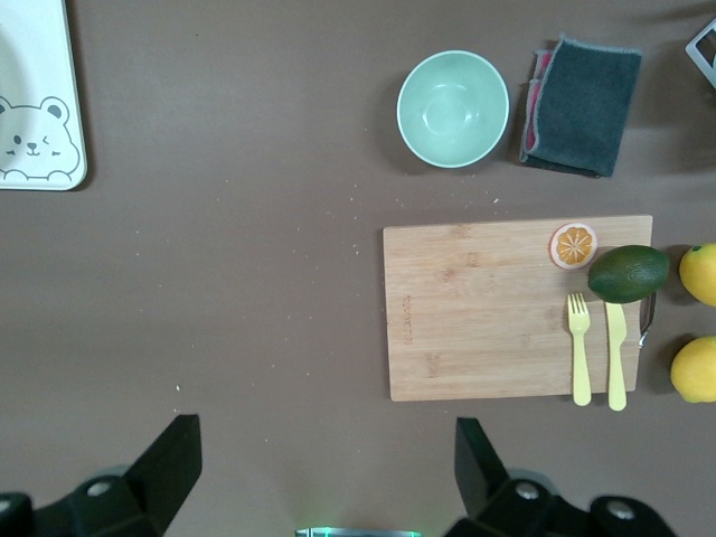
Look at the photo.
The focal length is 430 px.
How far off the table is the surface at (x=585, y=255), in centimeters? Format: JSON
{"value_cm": 1.8}
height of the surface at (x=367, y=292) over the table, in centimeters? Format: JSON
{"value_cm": 0.0}
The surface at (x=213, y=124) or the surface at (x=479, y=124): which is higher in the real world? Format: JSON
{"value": "surface at (x=479, y=124)"}
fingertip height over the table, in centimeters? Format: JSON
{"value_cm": 40.2}
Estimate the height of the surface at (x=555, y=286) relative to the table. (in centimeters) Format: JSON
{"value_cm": 1.6}
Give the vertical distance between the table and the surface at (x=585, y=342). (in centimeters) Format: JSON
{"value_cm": 1.5}
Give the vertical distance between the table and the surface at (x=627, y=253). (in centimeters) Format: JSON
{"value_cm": 6.3}
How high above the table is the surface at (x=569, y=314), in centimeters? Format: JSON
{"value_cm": 2.4}
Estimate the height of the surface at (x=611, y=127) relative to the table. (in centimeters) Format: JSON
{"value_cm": 1.8}
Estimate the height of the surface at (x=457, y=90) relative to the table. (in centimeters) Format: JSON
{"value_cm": 1.7}
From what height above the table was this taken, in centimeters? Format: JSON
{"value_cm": 54.7}
